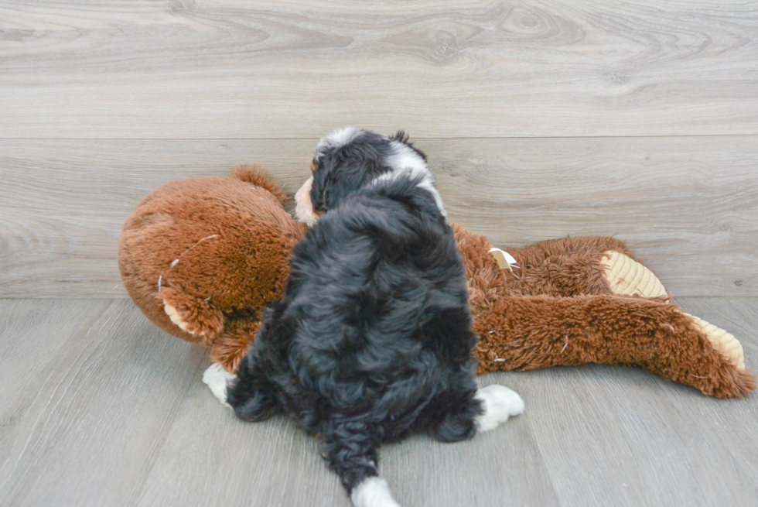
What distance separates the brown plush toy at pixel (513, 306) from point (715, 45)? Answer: 13.1in
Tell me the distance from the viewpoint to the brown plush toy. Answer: 22.9in
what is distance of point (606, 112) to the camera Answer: 25.3in
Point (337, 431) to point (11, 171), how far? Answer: 18.3in
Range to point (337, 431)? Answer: 18.1in
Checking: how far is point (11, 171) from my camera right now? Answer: 26.1in
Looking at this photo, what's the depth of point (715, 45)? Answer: 24.5in
